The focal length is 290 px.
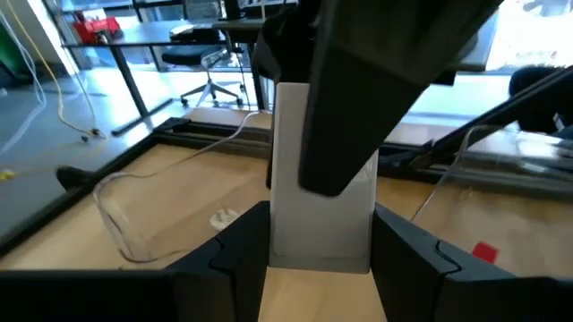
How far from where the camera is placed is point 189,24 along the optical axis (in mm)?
1979

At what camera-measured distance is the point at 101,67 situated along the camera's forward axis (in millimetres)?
4131

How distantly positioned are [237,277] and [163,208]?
1.403 ft

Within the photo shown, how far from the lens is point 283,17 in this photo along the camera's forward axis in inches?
5.71

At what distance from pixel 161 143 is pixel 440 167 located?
0.528m

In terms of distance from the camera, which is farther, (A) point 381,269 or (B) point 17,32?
(B) point 17,32

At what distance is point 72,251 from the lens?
1.288 feet

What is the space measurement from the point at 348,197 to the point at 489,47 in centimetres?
78.5

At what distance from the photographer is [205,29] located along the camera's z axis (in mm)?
1747

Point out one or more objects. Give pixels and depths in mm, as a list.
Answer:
- white block [320,215]: 93 mm

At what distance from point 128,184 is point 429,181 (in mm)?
494

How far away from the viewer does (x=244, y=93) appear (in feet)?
9.847

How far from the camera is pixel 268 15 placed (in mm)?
842

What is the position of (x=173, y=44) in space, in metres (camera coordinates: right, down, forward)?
(-0.746, -0.770, 1.854)

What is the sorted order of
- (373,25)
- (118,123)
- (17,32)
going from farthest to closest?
(17,32), (118,123), (373,25)

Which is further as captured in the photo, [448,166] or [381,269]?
[448,166]

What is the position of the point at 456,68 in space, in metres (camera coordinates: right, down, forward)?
(0.363, -0.208, 0.625)

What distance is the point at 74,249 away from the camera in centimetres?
39.5
